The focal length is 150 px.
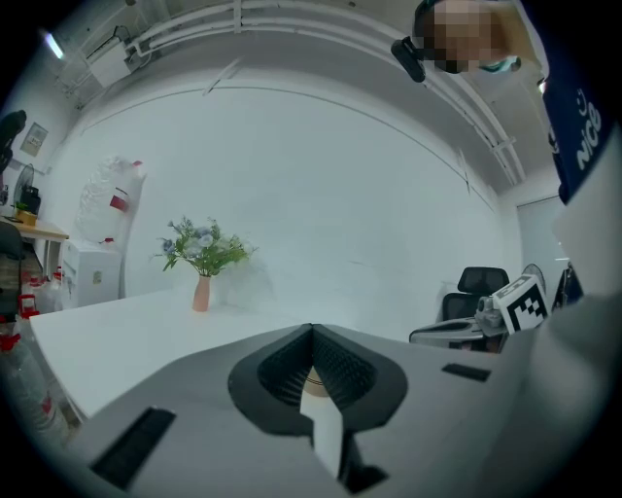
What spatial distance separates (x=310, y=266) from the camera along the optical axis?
0.66 meters

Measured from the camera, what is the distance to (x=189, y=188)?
23.21 inches

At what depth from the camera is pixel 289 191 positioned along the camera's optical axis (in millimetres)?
673

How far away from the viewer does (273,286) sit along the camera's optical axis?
62.4 centimetres

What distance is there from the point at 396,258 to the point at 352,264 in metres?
0.28

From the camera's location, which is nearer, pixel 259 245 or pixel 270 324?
pixel 270 324

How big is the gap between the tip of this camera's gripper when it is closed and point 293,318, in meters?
0.57

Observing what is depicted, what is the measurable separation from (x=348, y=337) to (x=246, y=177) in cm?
77.6

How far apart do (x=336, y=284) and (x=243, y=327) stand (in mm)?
433

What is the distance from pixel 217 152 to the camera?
62.9 cm

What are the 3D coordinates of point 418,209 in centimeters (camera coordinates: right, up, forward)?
(70.0, 26.8, 80.8)

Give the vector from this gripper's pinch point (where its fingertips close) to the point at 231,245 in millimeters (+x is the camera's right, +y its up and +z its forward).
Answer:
(-291, 72, 379)

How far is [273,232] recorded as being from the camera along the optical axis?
0.64 m

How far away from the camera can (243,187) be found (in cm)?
63.8

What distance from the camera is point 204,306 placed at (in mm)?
450

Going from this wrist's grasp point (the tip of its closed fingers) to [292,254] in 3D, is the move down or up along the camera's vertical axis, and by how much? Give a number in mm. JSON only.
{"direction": "up", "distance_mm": 37}

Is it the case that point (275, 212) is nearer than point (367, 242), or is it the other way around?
point (275, 212)

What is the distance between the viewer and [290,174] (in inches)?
26.86

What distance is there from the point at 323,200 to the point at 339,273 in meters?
0.36

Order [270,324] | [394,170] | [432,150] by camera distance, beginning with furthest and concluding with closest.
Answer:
[432,150] → [394,170] → [270,324]

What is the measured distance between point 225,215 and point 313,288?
52.6 centimetres

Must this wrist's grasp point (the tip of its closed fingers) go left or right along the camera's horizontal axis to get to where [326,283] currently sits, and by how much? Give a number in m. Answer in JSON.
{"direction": "right", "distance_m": 0.064}

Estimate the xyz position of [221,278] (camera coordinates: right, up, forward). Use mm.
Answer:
(-397, -124, 587)

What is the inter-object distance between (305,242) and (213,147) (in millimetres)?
751

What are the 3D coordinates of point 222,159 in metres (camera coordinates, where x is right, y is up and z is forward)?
(-0.467, 0.486, 0.631)

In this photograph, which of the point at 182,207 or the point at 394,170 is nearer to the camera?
the point at 182,207

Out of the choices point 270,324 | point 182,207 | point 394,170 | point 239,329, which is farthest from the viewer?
point 394,170
